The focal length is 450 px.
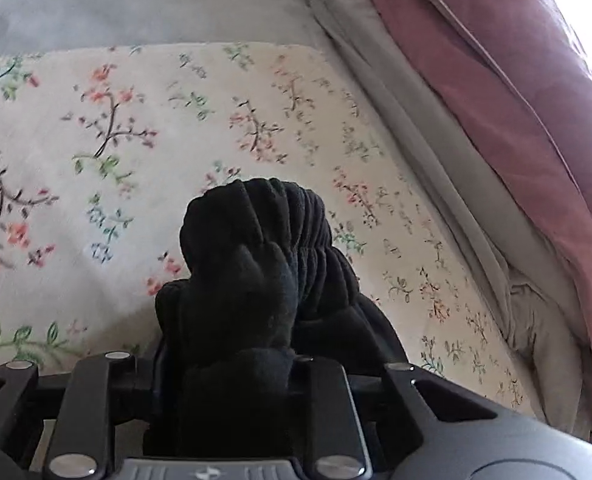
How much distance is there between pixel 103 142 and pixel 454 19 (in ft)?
1.70

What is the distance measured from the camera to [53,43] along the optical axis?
0.21 metres

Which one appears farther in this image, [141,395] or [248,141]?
[248,141]

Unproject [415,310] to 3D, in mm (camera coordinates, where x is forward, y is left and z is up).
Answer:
(372, -102, -59)

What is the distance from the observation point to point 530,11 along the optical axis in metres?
0.52

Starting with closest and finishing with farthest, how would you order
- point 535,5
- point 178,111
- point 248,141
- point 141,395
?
point 141,395 < point 178,111 < point 248,141 < point 535,5

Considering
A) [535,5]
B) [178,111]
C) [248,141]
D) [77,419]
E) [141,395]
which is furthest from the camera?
[535,5]

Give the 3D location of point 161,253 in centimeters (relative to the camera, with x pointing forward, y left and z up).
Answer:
(21.0, 6.4, -0.7)

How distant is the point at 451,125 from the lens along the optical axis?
0.55 meters

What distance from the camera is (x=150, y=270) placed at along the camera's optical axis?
0.20m

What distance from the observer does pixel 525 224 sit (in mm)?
537

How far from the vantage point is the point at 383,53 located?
21.97 inches

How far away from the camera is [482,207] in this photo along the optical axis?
0.55 meters

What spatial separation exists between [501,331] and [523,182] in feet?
0.63

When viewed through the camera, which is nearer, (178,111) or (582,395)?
(178,111)

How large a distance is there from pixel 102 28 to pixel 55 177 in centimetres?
12.3

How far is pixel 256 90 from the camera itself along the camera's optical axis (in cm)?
34.3

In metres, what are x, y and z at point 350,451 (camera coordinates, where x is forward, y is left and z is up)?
(0.068, -0.010, -0.034)

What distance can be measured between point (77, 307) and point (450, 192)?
47.3cm

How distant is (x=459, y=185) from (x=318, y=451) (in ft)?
1.75

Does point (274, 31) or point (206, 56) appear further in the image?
point (274, 31)

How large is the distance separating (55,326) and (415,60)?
1.797 feet

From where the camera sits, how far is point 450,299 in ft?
1.43
